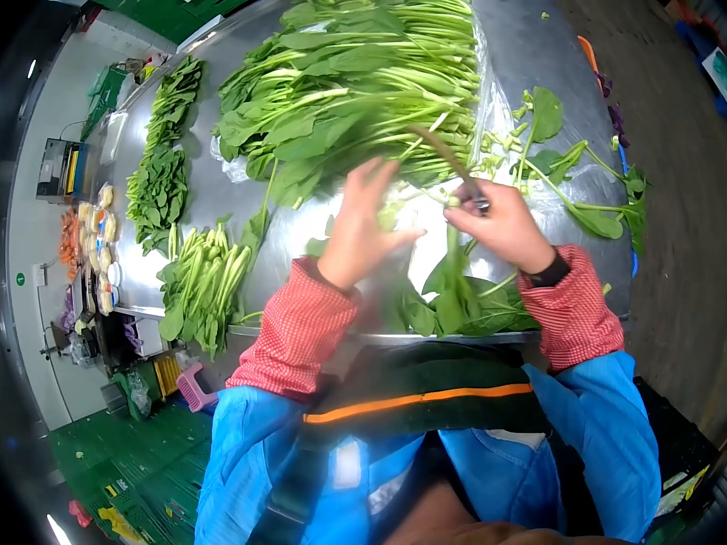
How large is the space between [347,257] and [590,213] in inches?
17.64

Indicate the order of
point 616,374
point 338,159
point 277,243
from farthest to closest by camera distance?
point 277,243 > point 338,159 > point 616,374

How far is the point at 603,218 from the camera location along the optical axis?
0.358 meters

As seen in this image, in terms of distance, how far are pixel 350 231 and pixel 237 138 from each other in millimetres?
373

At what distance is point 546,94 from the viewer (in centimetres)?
39.2

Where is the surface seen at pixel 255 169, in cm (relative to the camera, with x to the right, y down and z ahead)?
(-24.4, -22.6, 55.9)

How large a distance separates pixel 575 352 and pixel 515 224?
0.164 meters

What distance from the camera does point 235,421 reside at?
0.842ft

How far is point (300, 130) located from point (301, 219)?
0.805 ft

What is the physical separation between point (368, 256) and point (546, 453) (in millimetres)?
253

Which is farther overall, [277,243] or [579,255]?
[277,243]

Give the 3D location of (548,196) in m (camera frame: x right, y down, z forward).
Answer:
(0.329, -0.137, 0.409)

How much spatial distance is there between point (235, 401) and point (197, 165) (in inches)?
28.16

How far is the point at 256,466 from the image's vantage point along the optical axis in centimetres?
18.4

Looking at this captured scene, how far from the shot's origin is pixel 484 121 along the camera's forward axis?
1.400ft

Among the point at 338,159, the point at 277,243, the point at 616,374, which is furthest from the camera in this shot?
the point at 277,243

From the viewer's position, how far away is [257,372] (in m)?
0.310

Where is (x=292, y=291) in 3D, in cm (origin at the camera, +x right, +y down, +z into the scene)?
(-7.6, 2.0, 29.3)

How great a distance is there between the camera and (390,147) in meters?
0.453

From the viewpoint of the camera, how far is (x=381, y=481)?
15.8 centimetres

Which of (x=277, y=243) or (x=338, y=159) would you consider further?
(x=277, y=243)

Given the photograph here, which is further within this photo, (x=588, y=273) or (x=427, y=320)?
(x=427, y=320)

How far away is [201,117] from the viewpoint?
0.661m
